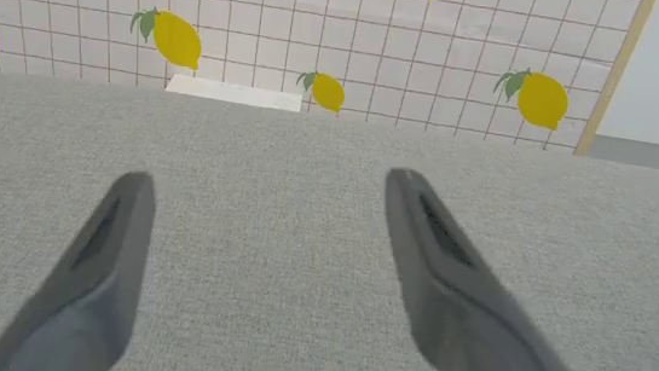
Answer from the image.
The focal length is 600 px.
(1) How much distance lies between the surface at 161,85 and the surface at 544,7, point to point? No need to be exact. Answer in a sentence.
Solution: It's about 605 mm.
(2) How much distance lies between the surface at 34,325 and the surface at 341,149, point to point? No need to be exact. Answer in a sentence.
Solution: It's about 343 mm.
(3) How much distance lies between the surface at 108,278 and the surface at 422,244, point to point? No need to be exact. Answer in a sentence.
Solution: It's about 45 mm.
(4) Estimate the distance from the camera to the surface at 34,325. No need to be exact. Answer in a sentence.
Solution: I'd estimate 70 mm.
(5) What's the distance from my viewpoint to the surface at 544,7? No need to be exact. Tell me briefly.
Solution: 894 mm or so.
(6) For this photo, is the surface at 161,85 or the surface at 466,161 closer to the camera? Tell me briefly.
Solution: Going with the surface at 466,161.
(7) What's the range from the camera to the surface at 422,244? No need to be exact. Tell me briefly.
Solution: Estimated at 89 mm.
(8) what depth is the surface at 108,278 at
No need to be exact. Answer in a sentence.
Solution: The depth is 79 mm.
